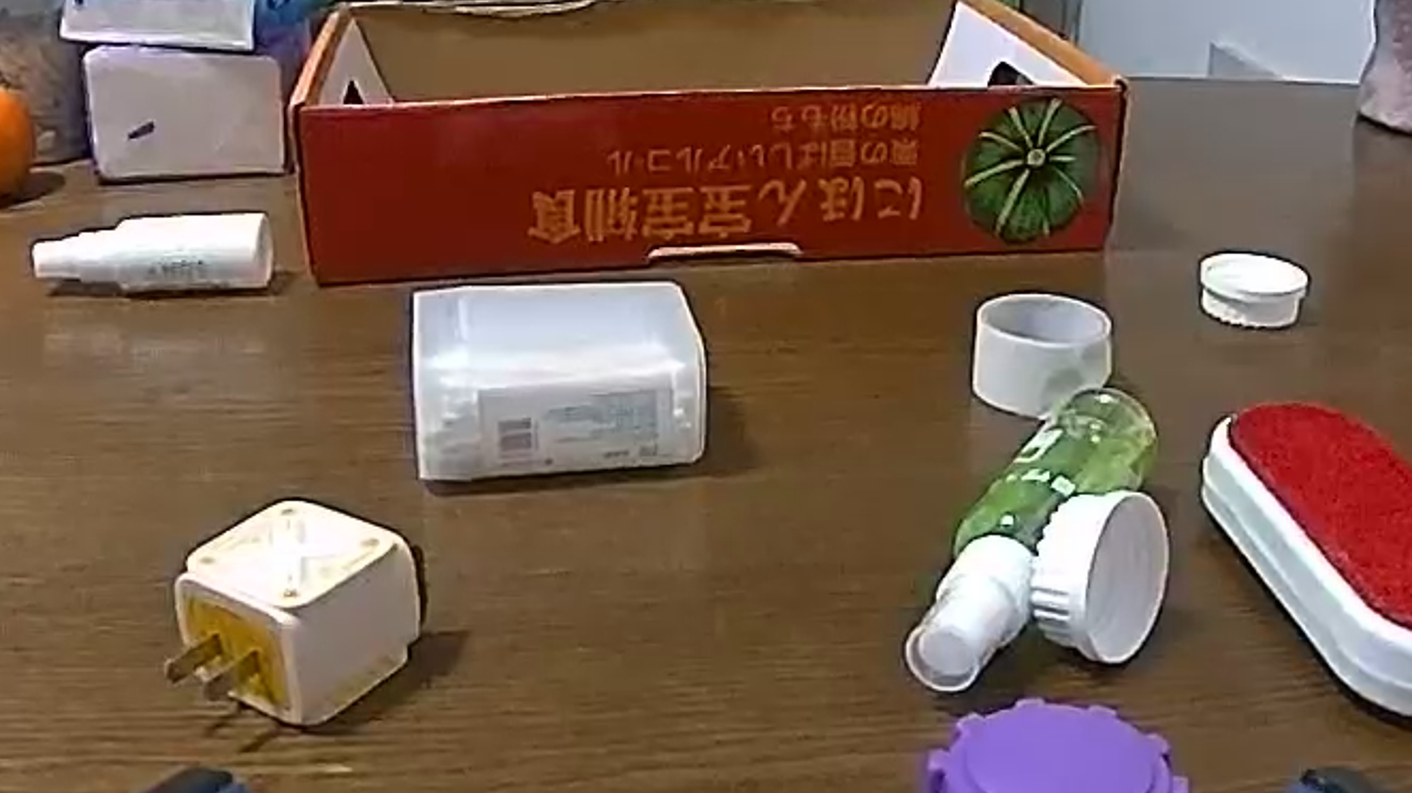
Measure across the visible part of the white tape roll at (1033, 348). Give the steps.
Actual size ≈ 4.4 cm
Edges: (973, 358), (1110, 358)
Size in the image = 1110 - 973 = 137 px
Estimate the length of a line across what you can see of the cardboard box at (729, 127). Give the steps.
Actual size ≈ 32.4 cm
Edges: (297, 146), (1122, 111)
Size in the image = √((1122 - 297)² + (146 - 111)²) = 826 px
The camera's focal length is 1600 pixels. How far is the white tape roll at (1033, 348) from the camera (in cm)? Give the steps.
Distance = focal length × actual size / size in the image = 1600 × 4.4 / 137 = 51.4 cm
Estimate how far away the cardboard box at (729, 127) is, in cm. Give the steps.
Distance = focal length × actual size / size in the image = 1600 × 32.4 / 826 = 62.8 cm
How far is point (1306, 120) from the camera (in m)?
0.881
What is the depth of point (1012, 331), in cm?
53.2
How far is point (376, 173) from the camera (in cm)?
58.7
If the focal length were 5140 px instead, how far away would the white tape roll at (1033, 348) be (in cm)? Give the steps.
Distance = focal length × actual size / size in the image = 5140 × 4.4 / 137 = 165.1 cm
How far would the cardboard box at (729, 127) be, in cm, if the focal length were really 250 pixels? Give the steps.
Distance = focal length × actual size / size in the image = 250 × 32.4 / 826 = 9.8 cm
